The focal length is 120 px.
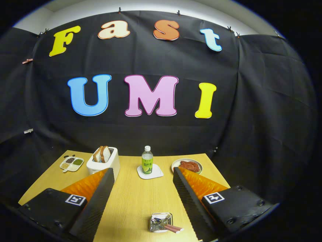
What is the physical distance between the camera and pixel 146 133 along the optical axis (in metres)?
0.891

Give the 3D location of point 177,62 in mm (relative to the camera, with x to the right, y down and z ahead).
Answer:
(131, -466, 757)

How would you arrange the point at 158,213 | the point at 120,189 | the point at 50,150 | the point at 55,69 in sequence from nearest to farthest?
the point at 158,213 → the point at 120,189 → the point at 55,69 → the point at 50,150

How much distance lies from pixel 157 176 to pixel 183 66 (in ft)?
2.743

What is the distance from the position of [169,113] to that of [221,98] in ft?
1.572

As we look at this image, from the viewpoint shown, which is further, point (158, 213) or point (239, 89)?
point (239, 89)

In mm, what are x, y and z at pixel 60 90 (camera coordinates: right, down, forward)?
(-758, -281, 668)

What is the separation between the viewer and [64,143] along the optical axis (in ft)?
2.709

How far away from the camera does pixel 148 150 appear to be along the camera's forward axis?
625mm

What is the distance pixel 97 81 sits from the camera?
705mm

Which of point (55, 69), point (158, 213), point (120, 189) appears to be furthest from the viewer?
point (55, 69)

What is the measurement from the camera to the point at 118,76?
0.725 meters

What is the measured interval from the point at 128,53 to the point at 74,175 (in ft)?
3.252

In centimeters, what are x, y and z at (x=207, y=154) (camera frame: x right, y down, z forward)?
(46.3, 36.6, 106.7)

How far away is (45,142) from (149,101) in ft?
3.646

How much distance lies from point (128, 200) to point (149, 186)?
0.149 meters

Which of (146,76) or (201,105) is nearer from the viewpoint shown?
(146,76)

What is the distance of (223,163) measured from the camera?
39.19 inches

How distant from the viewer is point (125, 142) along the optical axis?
88.8cm

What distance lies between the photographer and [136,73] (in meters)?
0.738

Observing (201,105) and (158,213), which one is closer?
(158,213)

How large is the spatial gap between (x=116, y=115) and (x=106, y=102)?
0.415 ft

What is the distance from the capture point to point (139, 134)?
884mm
